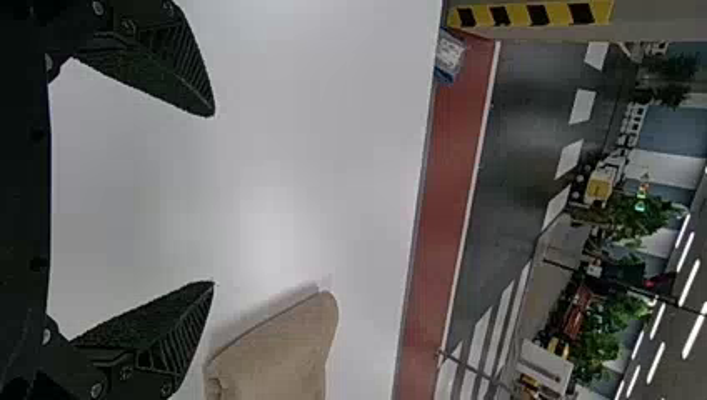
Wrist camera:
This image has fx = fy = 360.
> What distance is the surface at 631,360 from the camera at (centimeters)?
940.5 centimeters
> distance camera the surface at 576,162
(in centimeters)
720.7 centimeters
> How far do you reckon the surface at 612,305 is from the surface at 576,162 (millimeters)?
5572 millimeters
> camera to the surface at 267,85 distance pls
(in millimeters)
346 millimeters
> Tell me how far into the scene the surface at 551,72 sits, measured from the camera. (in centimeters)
415.9 centimeters
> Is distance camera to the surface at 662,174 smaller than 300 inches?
No
